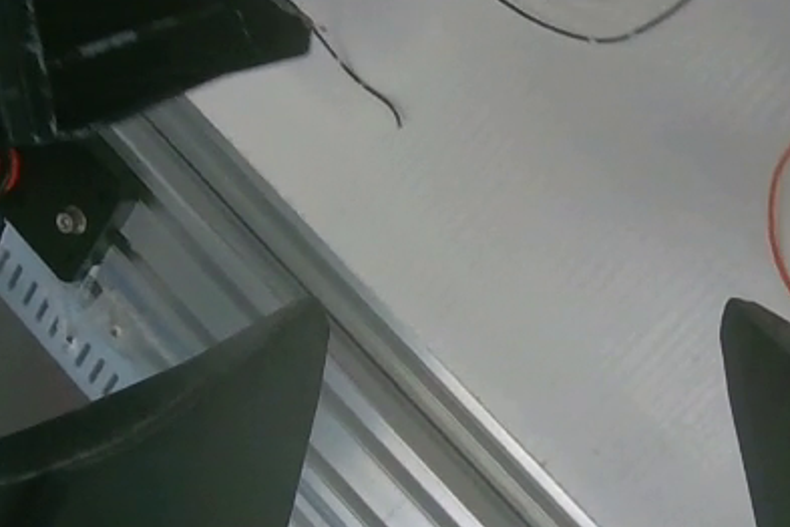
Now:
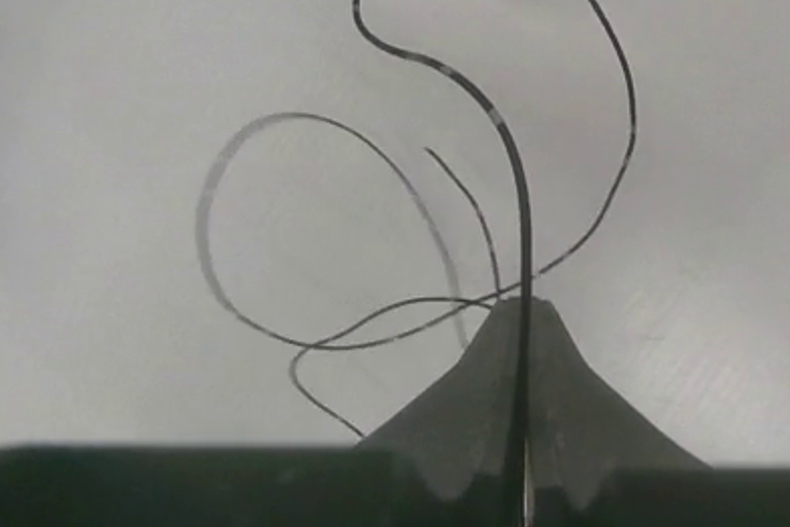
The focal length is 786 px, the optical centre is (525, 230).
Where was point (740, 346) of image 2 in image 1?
out of view
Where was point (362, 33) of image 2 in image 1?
out of view
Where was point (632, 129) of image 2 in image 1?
out of view
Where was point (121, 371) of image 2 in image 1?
[358, 30]
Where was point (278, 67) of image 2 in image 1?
out of view
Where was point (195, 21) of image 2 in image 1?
out of view
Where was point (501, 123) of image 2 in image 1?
out of view
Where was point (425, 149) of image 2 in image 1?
out of view
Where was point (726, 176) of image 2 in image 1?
out of view
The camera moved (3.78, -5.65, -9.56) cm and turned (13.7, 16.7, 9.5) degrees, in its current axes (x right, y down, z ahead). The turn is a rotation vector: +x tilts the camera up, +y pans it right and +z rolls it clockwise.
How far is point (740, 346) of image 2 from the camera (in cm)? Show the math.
Same point in image 1: out of view, so can't triangulate
Estimated depth ~ 36.8 cm
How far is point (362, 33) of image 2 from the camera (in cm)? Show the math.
Same point in image 1: out of view, so can't triangulate
Estimated depth ~ 37.8 cm
